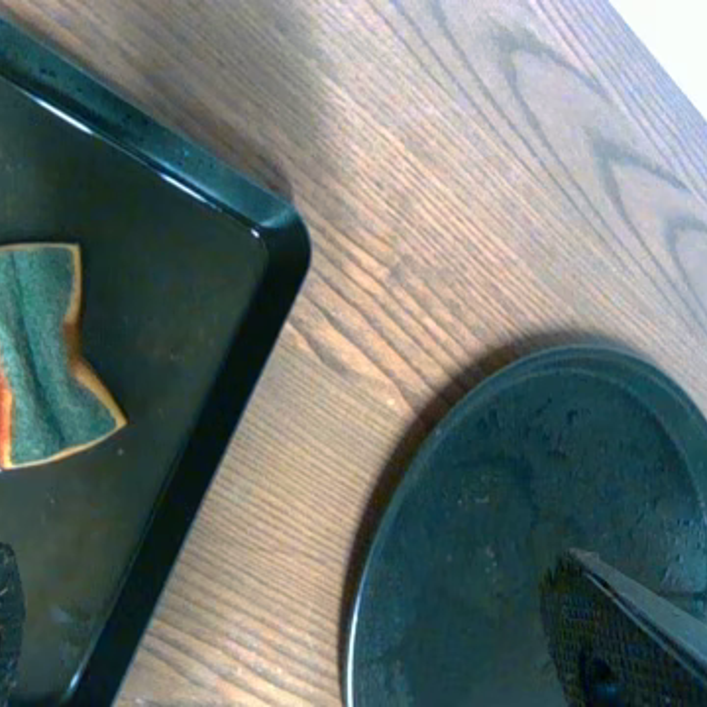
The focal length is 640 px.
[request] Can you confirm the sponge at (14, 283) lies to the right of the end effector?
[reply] nope
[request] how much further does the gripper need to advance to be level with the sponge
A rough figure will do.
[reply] 175 mm
